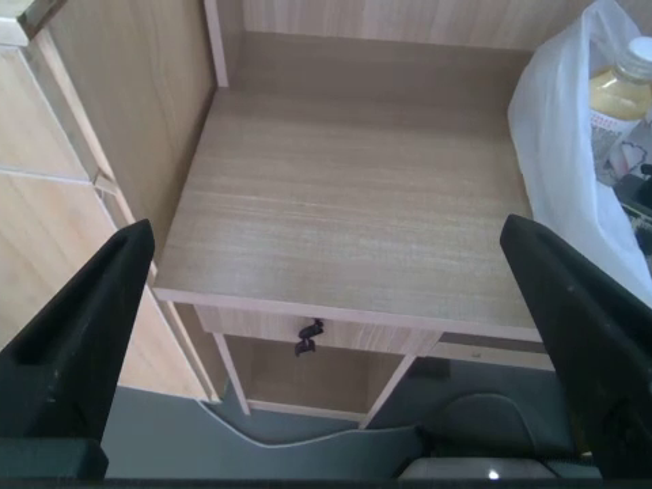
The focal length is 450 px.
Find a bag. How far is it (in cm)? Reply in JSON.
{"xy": [575, 204], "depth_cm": 37.7}
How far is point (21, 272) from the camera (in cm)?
56.8
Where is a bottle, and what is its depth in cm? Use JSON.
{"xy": [624, 86], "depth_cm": 40.3}
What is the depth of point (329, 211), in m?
0.498
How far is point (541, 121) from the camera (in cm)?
45.4
